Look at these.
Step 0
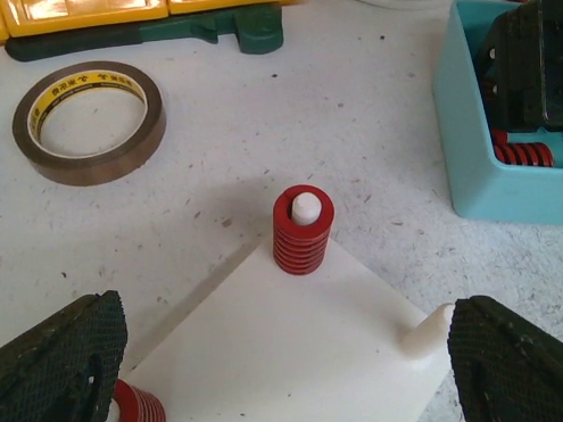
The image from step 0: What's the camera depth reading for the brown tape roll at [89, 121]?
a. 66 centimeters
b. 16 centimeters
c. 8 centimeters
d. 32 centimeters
d.

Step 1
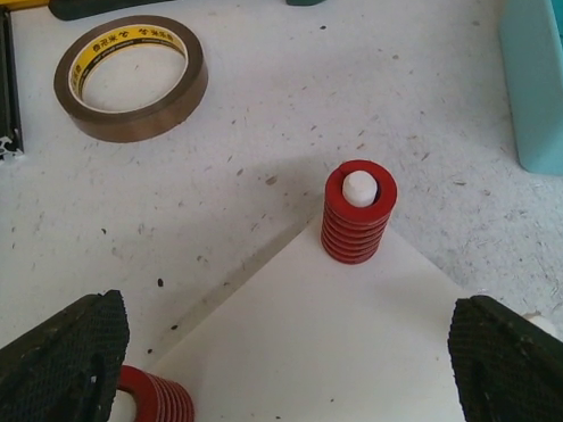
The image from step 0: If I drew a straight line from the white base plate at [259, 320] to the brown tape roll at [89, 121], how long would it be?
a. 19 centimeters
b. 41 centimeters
a.

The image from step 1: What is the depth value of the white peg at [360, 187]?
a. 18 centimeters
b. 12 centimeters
a.

